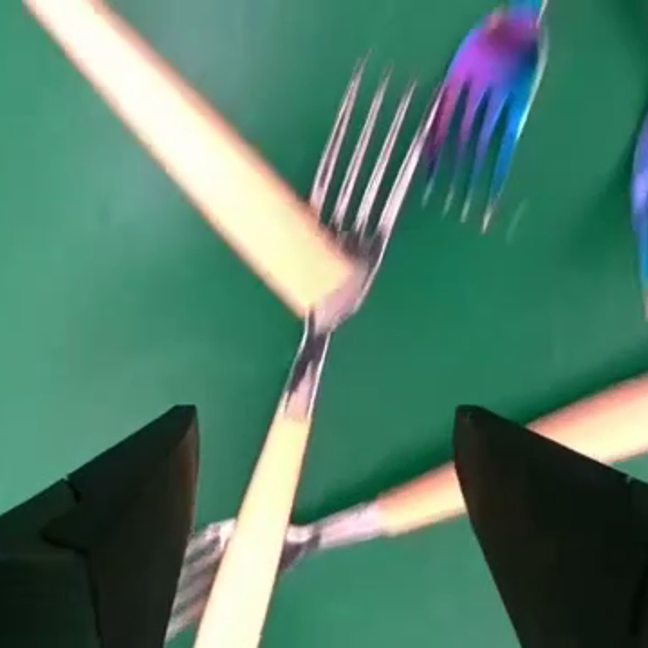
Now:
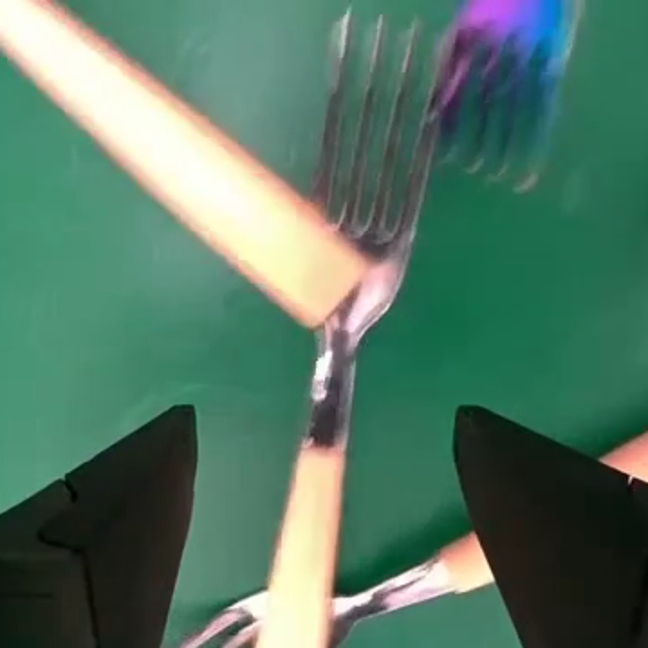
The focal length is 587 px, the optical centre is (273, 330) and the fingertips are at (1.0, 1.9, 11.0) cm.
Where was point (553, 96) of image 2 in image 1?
[511, 150]
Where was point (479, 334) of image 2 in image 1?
[429, 328]
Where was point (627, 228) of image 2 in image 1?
[553, 259]
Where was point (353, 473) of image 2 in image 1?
[314, 436]
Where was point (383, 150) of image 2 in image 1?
[370, 178]
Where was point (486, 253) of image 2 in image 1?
[442, 267]
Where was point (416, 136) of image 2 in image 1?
[398, 169]
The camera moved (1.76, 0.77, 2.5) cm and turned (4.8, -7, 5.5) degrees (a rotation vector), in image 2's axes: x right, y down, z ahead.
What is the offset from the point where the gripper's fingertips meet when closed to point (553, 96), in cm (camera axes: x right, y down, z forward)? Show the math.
In image 1: (511, 150)
Lens distortion: small
Corrected for the turn = (511, 150) rotated by (-4.8, 7, -5.5) degrees = (575, 168)
Parallax in y = 168 - 96 = 72 px
Pixels from centre = 168 - 330 = -162 px
Depth = (focal length * move down - pixels from centre * move ahead) / parallax = (587 * 0.77 - (-162) * 2.5) / 72 = (451.99 - (-405)) / 72 = 856.99 / 72 = 11.9 cm
Right of the camera = (x - centre x) * depth / focal length = (553 - 273) * 11.9 / 587 = 5.7 cm
Down from the camera = (y - centre y) * depth / focal length = (96 - 330) * 11.9 / 587 = -4.7 cm
Offset = (right, down, depth) - fingertips = (5.7, -4.7, 11.9) - (1.0, 1.9, 11.0) = (4.7, -6.6, 0.9) cm
Between the fingers? no
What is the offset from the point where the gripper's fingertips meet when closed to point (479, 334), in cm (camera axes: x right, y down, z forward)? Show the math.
In image 1: (429, 328)
Lens distortion: small
Corrected for the turn = (429, 328) rotated by (-4.8, 7, -5.5) degrees = (511, 359)
Parallax in x = 511 - 479 = 32 px
Pixels from centre = 511 - 273 = 238 px
Depth = (focal length * move right - pixels from centre * move ahead) / parallax = (587 * 1.76 - 238 * 2.5) / 32 = (1033.12 - 595) / 32 = 438.12 / 32 = 13.7 cm
Right of the camera = (x - centre x) * depth / focal length = (479 - 273) * 13.7 / 587 = 4.8 cm
Down from the camera = (y - centre y) * depth / focal length = (334 - 330) * 13.7 / 587 = 0.1 cm
Offset = (right, down, depth) - fingertips = (4.8, 0.1, 13.7) - (1.0, 1.9, 11.0) = (3.8, -1.8, 2.7) cm
Between the fingers? no
